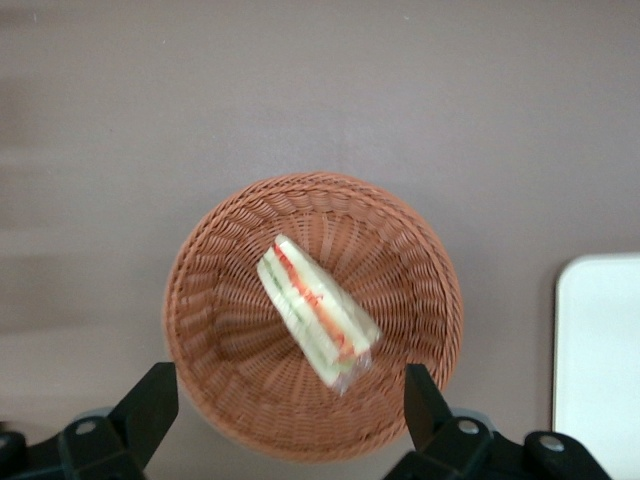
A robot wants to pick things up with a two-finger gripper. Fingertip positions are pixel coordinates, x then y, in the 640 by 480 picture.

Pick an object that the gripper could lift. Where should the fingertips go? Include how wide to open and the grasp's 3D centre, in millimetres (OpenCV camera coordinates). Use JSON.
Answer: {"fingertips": [[286, 359], [358, 286]], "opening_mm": 89, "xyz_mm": [-1, 67, 334]}

